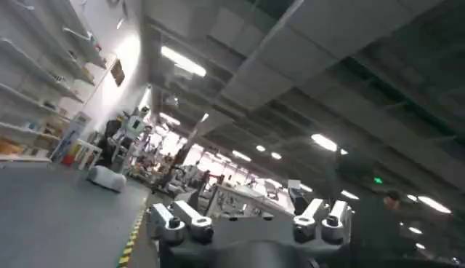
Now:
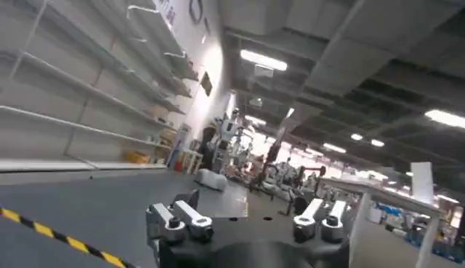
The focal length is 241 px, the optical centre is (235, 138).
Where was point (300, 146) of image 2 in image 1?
[211, 150]
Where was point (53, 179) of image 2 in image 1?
out of view
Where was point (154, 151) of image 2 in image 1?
[33, 141]
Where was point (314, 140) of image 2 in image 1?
[224, 147]
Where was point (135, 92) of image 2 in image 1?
[12, 67]
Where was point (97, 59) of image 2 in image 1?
out of view
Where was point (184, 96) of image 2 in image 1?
[85, 82]
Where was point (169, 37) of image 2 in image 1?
[70, 12]
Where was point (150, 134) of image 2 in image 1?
[30, 120]
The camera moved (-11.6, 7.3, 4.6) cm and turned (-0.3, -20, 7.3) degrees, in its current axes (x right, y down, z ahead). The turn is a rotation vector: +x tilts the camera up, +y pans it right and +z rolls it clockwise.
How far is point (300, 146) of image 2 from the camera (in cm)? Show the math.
Match in image 1: (211, 150)
Lens distortion: small
Without the rotation = (211, 150) rotated by (0.3, 20, -7.3) degrees = (298, 147)
Shift in x = 298 − 300 = -2 px, too small to triangulate
Depth ≈ 823.6 cm
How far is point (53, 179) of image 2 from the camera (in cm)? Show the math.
Match in image 1: out of view, so can't triangulate
Depth ≈ 175.5 cm
